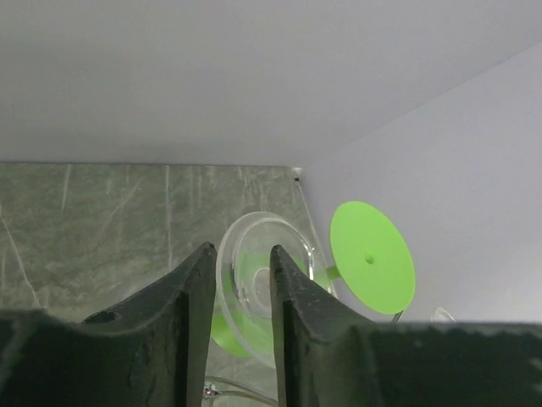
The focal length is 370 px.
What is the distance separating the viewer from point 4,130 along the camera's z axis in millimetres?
359

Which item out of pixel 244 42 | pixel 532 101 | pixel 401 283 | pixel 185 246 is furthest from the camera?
pixel 532 101

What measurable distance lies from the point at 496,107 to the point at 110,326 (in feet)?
2.31

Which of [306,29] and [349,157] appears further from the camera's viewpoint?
[349,157]

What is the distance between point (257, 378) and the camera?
551 mm

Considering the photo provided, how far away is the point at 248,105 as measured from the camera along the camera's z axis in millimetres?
478

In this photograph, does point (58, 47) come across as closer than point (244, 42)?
Yes

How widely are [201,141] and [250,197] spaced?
0.575 feet

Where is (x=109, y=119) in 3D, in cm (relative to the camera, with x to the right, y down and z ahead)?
(-18.3, -9.5, 40.6)

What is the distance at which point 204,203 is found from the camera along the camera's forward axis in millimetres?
598

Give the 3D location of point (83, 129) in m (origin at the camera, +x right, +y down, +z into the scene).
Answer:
(-0.213, -0.084, 0.405)

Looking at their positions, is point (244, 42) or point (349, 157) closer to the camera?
point (244, 42)

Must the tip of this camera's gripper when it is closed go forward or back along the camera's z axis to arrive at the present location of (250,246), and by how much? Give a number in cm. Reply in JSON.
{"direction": "forward", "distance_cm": 2.0}

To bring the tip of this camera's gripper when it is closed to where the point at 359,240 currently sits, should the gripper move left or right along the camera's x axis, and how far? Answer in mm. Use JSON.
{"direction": "right", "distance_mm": 67}

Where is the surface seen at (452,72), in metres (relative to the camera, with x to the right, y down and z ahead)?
(0.285, -0.205, 0.581)

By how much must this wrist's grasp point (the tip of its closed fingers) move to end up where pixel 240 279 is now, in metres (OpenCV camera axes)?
(-0.002, 0.015, 0.011)

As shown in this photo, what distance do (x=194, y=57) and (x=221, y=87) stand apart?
7.2 centimetres

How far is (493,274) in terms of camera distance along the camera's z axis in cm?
63.4

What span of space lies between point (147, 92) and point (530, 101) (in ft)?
1.89

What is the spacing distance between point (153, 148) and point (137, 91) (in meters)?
0.15

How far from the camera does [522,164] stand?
0.60m

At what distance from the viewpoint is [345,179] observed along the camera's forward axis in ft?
2.63

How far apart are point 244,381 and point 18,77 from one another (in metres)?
0.47

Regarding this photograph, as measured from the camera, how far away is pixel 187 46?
12.96 inches

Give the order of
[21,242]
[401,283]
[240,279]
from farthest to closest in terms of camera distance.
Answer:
[21,242] → [401,283] → [240,279]

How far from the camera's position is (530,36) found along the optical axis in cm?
53.8

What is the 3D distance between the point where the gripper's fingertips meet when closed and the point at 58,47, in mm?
248
